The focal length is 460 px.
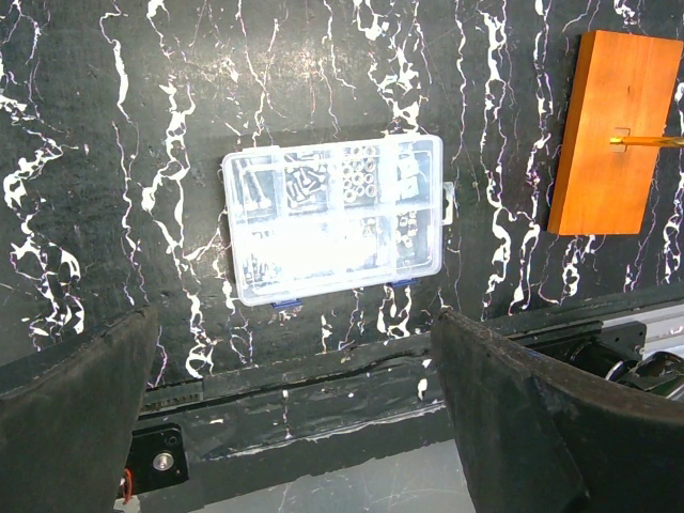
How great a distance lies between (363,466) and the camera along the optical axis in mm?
554

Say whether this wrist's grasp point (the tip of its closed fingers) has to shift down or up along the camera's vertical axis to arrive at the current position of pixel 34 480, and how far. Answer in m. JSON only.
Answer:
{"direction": "down", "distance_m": 0.021}

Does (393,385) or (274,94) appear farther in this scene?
(393,385)

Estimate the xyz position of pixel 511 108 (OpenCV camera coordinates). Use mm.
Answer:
(175, -155, 500)

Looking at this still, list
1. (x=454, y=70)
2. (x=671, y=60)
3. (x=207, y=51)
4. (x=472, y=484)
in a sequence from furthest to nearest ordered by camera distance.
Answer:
1. (x=671, y=60)
2. (x=454, y=70)
3. (x=207, y=51)
4. (x=472, y=484)

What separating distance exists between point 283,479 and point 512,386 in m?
0.490

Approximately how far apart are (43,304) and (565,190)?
1.779ft

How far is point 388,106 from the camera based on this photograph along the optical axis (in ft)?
1.484

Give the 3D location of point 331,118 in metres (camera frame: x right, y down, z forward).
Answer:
(-0.011, -0.130, 0.435)

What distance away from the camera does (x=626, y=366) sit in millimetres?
555

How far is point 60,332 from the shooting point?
0.395 m

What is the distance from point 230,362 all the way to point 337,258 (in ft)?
0.508

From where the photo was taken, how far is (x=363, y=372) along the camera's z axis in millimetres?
526

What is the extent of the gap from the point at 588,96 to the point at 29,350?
0.605 m

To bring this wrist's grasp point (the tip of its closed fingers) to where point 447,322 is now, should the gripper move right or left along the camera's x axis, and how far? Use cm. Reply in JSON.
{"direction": "right", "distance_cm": 4.7}

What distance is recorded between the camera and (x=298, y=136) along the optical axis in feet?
1.406

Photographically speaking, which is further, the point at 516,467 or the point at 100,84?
the point at 100,84

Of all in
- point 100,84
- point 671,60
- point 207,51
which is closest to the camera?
point 100,84

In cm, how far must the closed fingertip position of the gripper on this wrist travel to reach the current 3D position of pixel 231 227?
25.6

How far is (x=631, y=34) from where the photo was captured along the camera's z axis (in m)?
0.504

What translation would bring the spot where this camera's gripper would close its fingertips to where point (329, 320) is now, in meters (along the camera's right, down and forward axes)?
(0.002, 0.048, 0.342)

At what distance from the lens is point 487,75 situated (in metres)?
0.481

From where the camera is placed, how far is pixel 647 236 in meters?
0.619

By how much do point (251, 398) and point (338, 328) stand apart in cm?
11.8

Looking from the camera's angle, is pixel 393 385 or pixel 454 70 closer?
pixel 454 70

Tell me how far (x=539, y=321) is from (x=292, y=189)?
1.217 feet

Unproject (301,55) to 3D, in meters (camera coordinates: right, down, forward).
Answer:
(-0.037, -0.180, 0.411)
